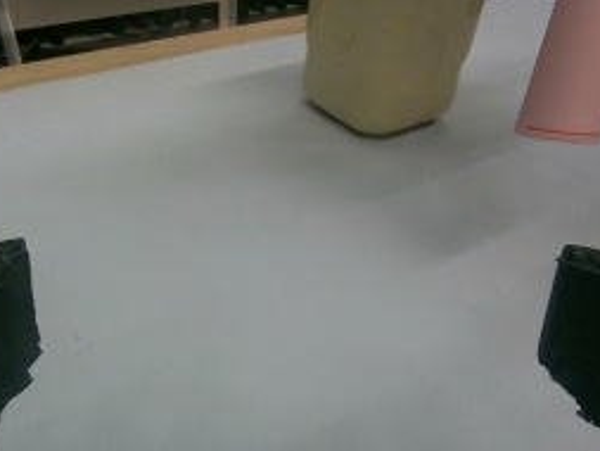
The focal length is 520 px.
Quick sanity check: the cream container at <394, 36> more than 500 millimeters out from the camera? Answer yes or no. no
Distance from the cream container at <394, 36> to the pink handle at <582, 46>? [mm] 116 millimeters
Am I right that the spot at <271, 309> is closer to the camera than the spot at <349, 70>, or not? Answer yes or no. yes
I'm wondering how far the spot at <264, 430> is from the spot at <271, 309>. [mm] 55 millimeters
